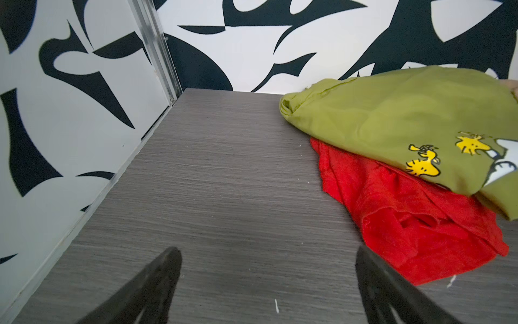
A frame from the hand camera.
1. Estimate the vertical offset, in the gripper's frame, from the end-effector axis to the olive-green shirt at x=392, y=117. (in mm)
16 mm up
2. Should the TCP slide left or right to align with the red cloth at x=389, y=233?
Right
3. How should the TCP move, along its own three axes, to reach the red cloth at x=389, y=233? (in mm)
136 mm right / 72 mm down / 76 mm forward
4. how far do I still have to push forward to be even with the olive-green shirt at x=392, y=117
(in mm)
190 mm
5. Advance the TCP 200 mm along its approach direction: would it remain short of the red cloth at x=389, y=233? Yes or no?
No
